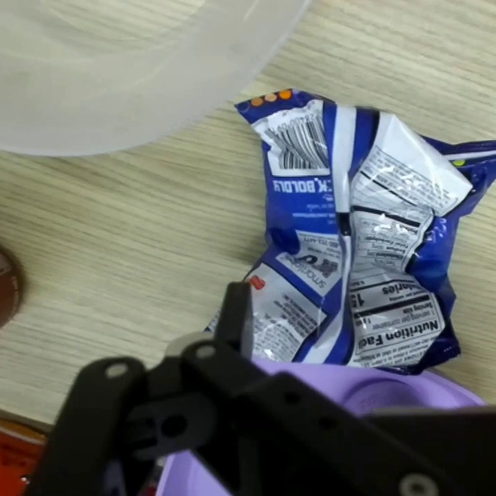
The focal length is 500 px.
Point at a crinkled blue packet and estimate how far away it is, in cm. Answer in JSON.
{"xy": [375, 187], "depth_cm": 21.8}
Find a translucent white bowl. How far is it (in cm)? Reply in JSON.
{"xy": [36, 76], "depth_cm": 23.5}
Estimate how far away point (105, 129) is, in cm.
17.7
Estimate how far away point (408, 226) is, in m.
0.23
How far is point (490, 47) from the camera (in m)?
0.25
